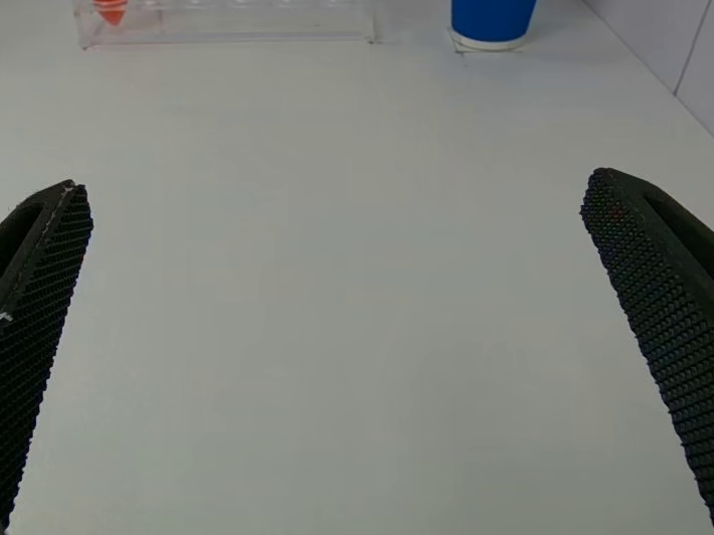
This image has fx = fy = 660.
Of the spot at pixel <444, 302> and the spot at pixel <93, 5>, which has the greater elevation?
the spot at pixel <93, 5>
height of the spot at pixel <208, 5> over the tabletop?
around 1.6 cm
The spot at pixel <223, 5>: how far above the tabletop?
around 1.5 cm
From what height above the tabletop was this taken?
around 21.7 cm
